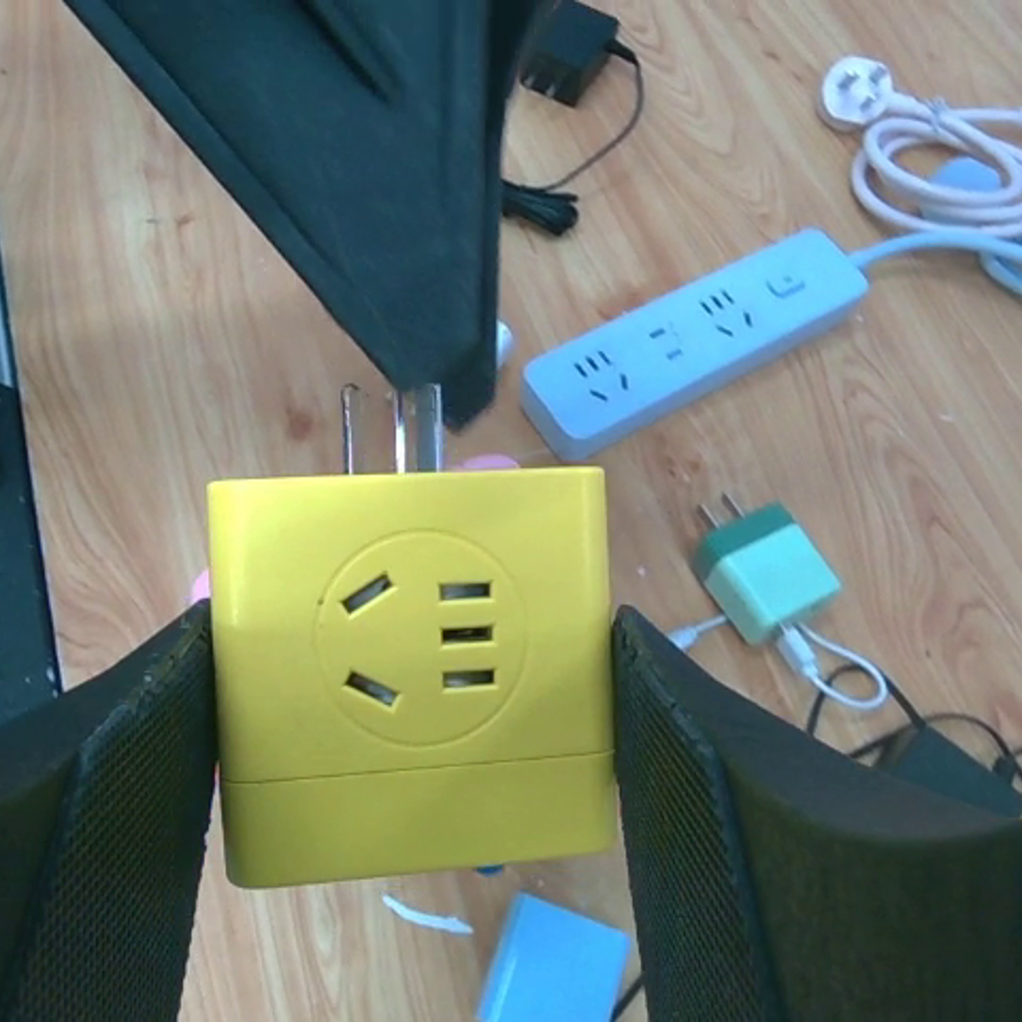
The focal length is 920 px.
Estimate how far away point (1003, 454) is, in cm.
42.6
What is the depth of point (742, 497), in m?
0.407
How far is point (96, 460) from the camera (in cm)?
39.4
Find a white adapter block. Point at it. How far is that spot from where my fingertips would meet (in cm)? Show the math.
Where the fingertips would meet: at (423, 626), depth ~ 14.9 cm
White adapter block: at (646, 363), depth ~ 40.1 cm
Forward = object depth - fingertip depth = 40.1 - 14.9 = 25.2 cm
Right of the fingertips ~ 8.7 cm
Down from the fingertips ~ -8.2 cm
Straight-line distance = sqrt(forward**2 + right**2 + down**2) = sqrt(25.2**2 + 8.7**2 + (-8.2)**2) = 27.9 cm
